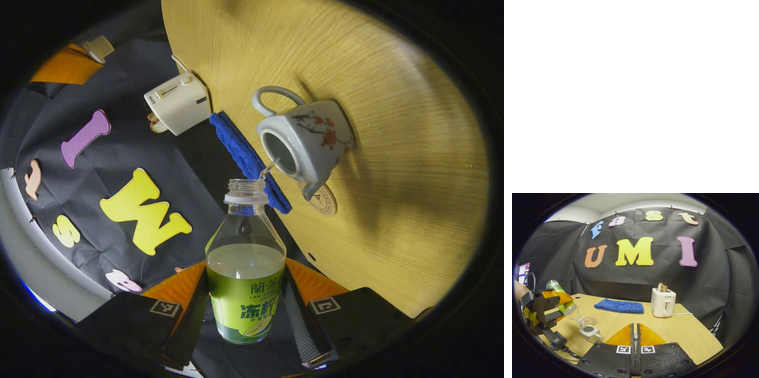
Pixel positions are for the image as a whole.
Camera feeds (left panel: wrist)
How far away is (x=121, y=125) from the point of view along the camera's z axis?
452 millimetres

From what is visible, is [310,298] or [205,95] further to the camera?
[205,95]

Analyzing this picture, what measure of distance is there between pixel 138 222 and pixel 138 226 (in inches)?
0.72

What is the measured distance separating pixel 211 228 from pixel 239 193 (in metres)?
0.551

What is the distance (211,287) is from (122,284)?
99.9cm

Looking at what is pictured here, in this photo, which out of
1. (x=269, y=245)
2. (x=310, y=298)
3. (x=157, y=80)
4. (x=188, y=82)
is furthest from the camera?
(x=157, y=80)

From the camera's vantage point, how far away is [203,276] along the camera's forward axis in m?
0.106

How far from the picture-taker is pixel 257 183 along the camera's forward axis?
0.108 m

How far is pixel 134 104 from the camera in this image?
42.5 cm

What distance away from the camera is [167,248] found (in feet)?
1.932

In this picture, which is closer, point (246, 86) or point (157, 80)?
point (246, 86)

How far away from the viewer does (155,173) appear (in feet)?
1.749

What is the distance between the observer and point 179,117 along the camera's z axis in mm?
369

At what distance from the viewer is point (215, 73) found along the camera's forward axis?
26.5 centimetres

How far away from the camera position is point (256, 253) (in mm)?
96

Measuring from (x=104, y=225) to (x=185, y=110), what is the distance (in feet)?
2.144

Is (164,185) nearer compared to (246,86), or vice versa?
(246,86)

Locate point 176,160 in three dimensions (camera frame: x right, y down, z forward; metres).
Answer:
(-0.268, -0.120, 0.544)

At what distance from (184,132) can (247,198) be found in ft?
1.807

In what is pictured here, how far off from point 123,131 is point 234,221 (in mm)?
658

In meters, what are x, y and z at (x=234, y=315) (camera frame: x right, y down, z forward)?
(-0.012, 0.107, 0.089)

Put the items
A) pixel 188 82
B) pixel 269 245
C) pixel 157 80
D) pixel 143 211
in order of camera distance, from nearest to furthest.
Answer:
pixel 269 245 → pixel 188 82 → pixel 157 80 → pixel 143 211

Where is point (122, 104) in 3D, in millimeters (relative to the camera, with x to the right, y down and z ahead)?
(-474, -368, 399)
